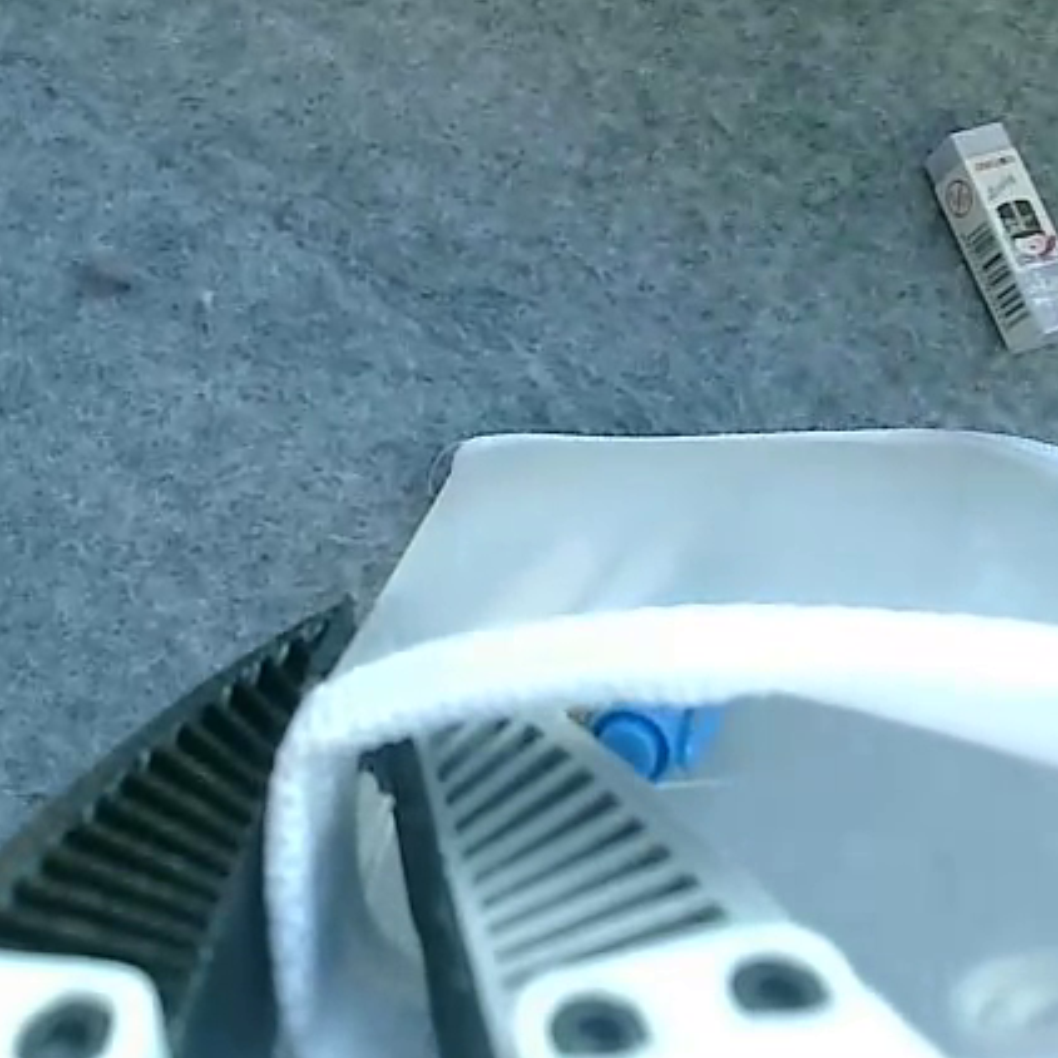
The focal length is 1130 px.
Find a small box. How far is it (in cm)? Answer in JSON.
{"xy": [1014, 239], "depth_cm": 28.7}
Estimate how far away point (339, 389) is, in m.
0.289
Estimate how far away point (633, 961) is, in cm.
7.8
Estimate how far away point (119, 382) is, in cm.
28.8
